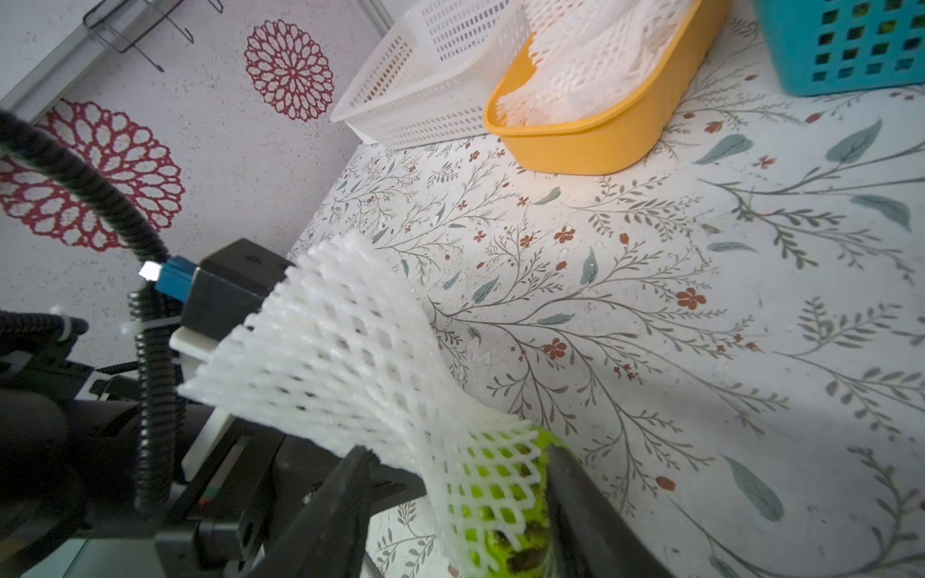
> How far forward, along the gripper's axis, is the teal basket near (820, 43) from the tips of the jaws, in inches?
It's 6.5 inches.
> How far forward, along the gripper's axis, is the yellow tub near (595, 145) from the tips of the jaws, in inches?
It's 8.2 inches.
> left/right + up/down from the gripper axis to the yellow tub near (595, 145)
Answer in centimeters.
The gripper should go 10.5 centimeters right and 6.5 centimeters up.
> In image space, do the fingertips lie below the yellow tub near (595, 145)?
Yes.
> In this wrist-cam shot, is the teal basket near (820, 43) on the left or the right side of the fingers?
It's right for the teal basket near (820, 43).
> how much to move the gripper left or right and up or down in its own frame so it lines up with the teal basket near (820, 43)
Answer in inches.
Shift 8.2 inches right and 4.8 inches up.
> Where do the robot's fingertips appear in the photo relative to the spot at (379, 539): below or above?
The robot's fingertips appear above the spot at (379, 539) in the photo.
